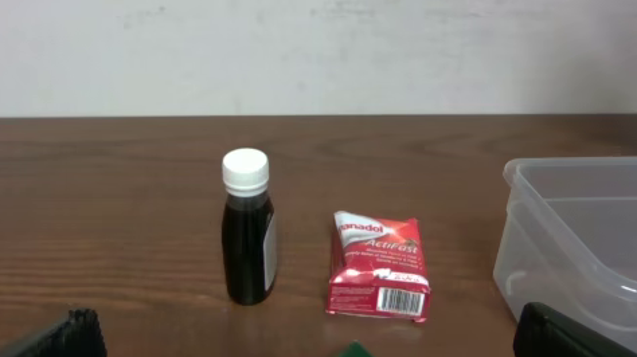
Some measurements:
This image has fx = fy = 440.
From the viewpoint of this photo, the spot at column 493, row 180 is 19in away.
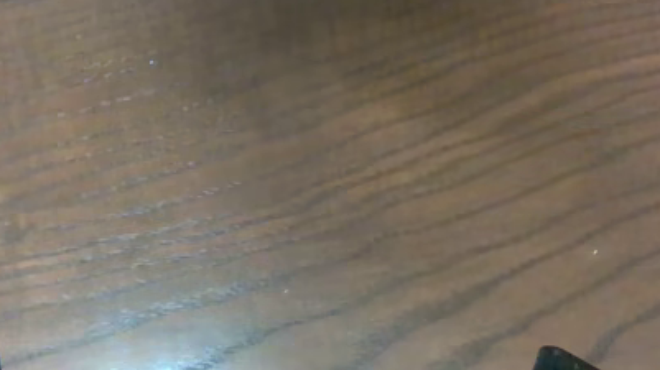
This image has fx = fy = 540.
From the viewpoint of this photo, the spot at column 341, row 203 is 8in away.
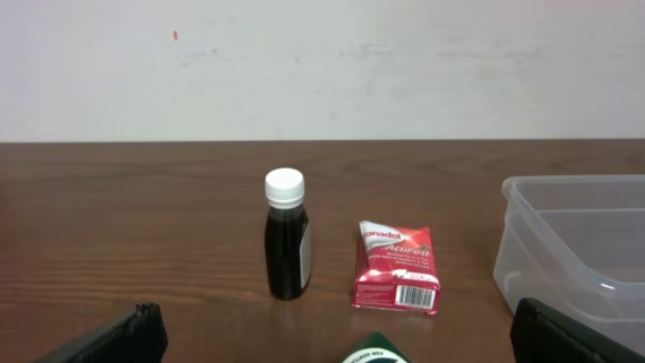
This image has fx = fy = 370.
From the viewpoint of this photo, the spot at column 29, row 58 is 22in away.
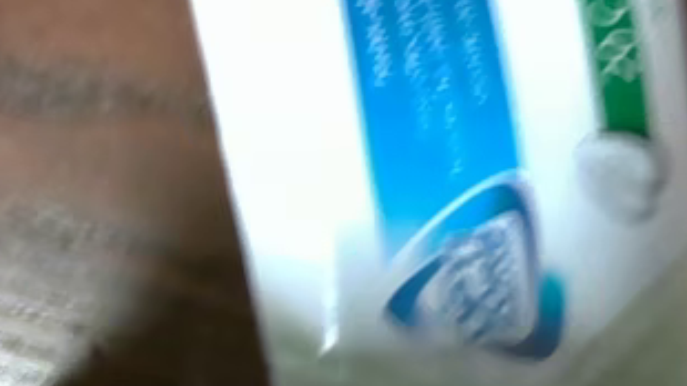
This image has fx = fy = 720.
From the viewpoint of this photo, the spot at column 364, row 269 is 3in away.
